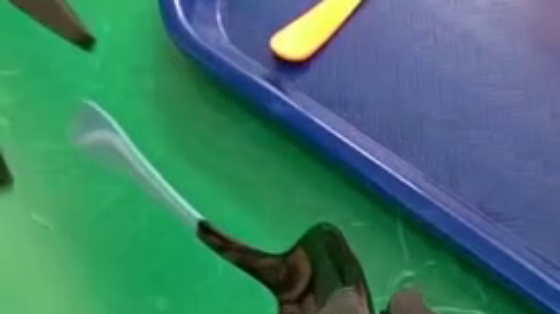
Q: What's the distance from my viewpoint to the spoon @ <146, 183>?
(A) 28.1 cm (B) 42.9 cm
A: A
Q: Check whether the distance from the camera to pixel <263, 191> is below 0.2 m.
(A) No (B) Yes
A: A
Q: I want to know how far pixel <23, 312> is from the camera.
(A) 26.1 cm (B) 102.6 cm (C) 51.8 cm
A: A
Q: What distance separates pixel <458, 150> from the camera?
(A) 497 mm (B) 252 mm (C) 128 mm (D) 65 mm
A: B
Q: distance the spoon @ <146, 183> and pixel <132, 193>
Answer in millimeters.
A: 7 mm.
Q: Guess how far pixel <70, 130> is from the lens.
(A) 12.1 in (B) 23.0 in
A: A
